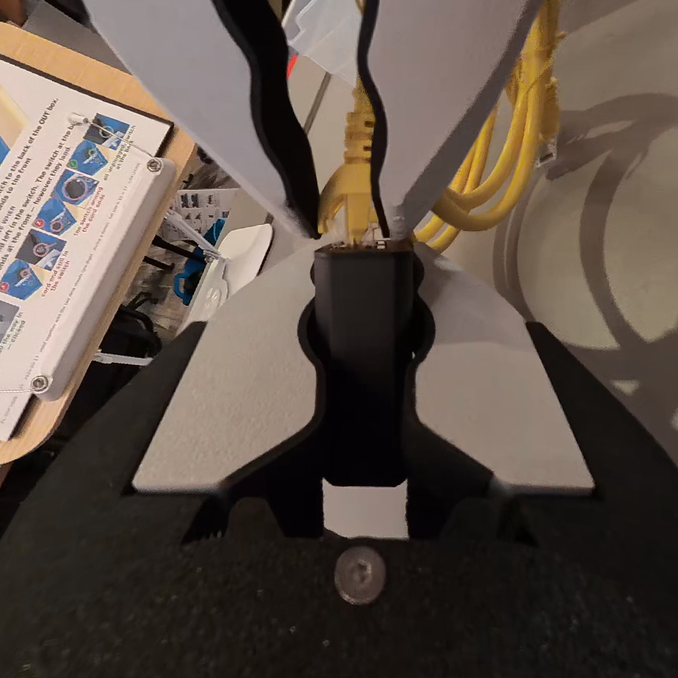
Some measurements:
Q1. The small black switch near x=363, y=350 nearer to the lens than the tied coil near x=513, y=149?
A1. Yes

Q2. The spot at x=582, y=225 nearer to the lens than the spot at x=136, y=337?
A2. Yes

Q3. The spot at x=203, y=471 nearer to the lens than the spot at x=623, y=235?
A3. Yes

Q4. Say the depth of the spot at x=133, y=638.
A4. I'd say 5 centimeters.

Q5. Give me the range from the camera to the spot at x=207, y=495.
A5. Roughly 7 centimeters from the viewpoint.

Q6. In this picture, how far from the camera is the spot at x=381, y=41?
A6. Maybe 6 centimeters.

